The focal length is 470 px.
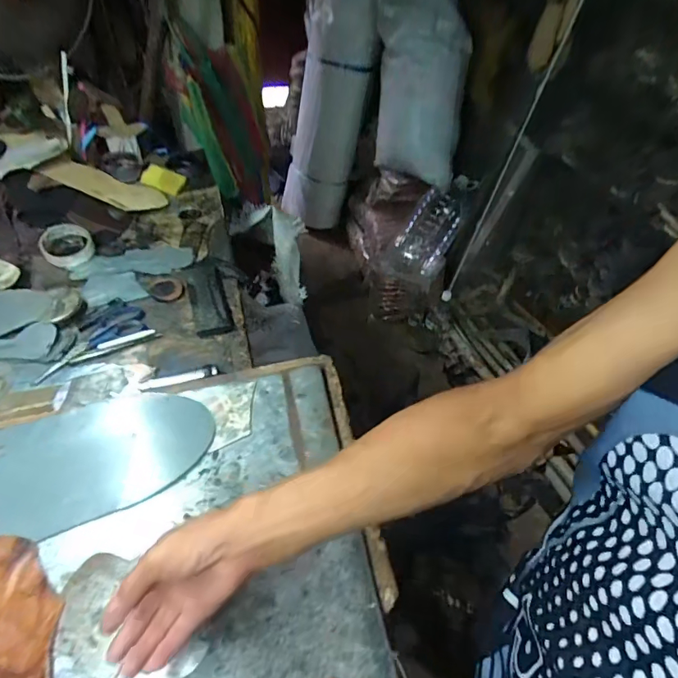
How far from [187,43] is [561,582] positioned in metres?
1.088

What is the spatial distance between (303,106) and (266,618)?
2.208 meters

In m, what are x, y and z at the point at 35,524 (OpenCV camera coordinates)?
(-0.332, 0.203, 0.509)

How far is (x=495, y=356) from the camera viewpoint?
1733 millimetres

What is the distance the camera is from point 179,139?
111.6 centimetres

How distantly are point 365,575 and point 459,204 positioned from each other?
159.6 cm

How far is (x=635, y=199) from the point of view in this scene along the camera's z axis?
125.2 cm

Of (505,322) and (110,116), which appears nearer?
(110,116)

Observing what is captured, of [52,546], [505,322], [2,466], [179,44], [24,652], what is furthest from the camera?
[505,322]

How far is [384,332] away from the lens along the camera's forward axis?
186.6cm

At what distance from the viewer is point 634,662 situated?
27.0 cm

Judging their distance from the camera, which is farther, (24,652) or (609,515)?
(24,652)

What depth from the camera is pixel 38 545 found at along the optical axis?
496mm

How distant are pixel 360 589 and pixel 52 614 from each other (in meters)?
0.304

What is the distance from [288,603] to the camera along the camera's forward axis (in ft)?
1.515

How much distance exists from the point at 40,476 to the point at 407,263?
147.2 cm

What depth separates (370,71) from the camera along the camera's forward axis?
1742 mm

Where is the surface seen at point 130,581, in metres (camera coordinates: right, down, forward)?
(-0.170, 0.198, 0.380)

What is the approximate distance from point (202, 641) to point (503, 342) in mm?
1520

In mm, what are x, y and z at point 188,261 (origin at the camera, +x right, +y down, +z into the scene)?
(-273, -140, 845)

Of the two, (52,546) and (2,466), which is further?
(2,466)

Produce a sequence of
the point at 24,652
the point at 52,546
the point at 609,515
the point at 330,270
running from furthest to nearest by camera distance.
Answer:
the point at 330,270, the point at 52,546, the point at 24,652, the point at 609,515

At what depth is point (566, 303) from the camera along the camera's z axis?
5.270 ft
